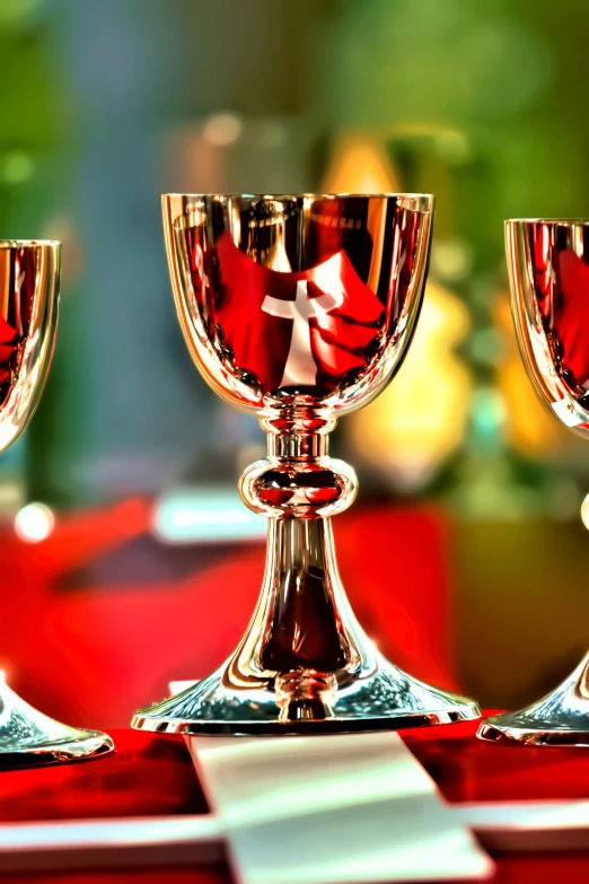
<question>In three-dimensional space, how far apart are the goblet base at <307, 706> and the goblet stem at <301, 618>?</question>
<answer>37 millimeters</answer>
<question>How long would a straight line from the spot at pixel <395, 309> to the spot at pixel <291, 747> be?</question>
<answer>151 millimeters</answer>
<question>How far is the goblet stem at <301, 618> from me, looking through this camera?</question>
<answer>742 millimeters</answer>
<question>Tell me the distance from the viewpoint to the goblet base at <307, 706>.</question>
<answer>716 millimeters</answer>
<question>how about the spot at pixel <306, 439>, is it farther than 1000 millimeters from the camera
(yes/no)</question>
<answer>no</answer>
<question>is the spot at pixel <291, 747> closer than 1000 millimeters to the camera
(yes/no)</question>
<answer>yes</answer>
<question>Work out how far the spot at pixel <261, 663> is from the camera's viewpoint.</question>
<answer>735 millimeters</answer>
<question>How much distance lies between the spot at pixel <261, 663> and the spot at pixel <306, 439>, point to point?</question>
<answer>78 millimeters</answer>
